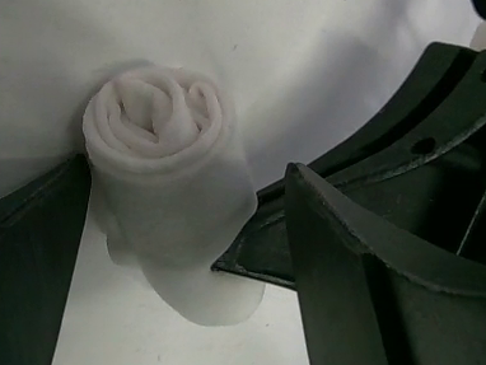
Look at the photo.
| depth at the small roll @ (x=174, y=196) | 141 mm |
